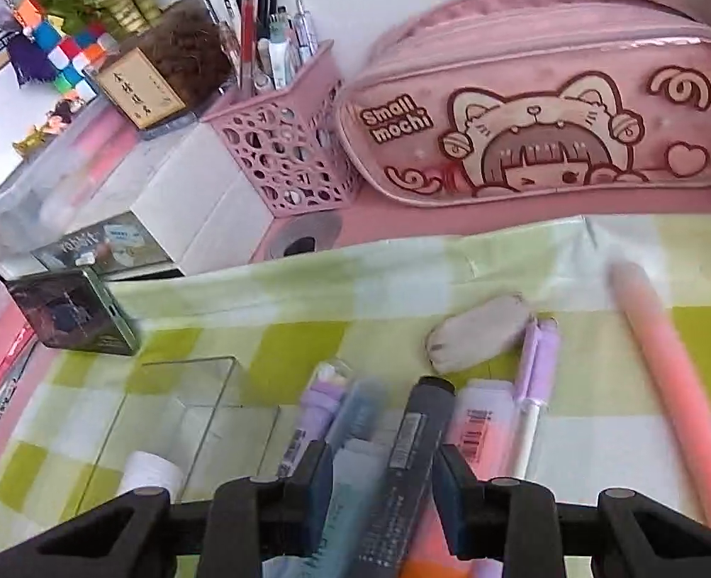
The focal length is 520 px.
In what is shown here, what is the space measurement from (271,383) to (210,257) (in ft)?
0.340

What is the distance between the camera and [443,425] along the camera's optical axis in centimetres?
19.5

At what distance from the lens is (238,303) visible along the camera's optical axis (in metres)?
0.318

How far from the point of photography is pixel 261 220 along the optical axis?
0.382 metres

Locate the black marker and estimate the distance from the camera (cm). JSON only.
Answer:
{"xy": [407, 479], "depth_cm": 18.5}

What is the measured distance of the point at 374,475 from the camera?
19.2 centimetres

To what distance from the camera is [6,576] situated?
5.0 cm

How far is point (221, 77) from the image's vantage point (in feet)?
1.142

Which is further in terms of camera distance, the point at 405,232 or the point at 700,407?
the point at 405,232

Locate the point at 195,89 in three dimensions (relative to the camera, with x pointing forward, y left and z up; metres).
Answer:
(0.331, 0.109, 0.137)

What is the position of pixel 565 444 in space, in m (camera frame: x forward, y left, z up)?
(0.186, -0.081, -0.059)

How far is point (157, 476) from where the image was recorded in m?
0.233

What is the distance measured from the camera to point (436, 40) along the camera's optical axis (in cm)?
24.0

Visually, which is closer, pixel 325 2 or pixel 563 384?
pixel 563 384

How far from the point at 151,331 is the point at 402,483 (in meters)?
0.248

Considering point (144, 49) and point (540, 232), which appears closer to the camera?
point (540, 232)

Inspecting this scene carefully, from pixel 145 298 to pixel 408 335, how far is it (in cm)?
18.3

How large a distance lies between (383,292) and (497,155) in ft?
0.312
